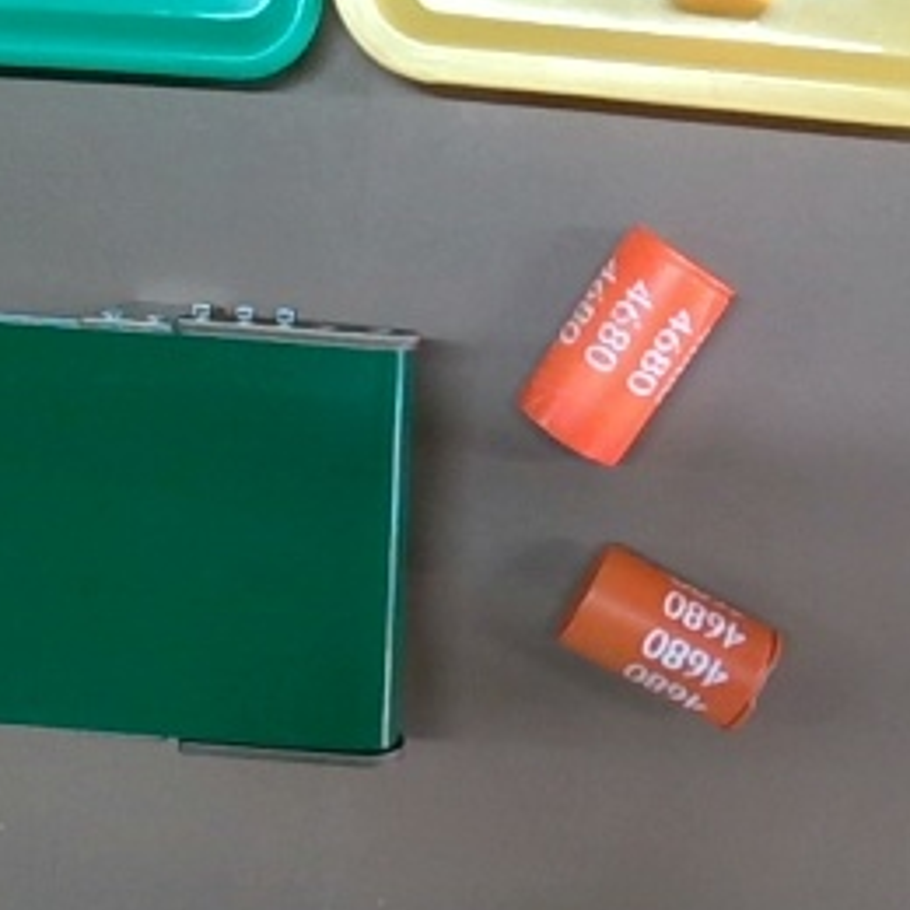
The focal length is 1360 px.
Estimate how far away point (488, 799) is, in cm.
58.5
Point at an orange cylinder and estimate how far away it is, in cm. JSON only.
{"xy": [652, 628], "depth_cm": 51.9}
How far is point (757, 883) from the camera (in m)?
0.596
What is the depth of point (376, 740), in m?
0.505
